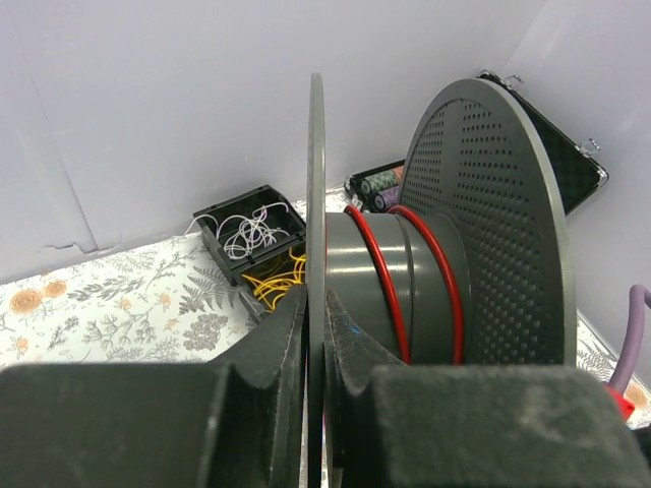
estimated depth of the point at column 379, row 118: 0.73 metres
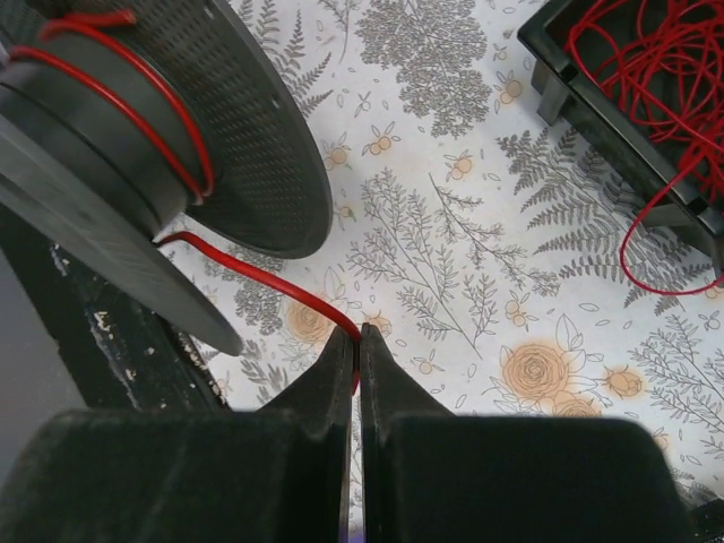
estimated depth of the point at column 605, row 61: 0.28 metres
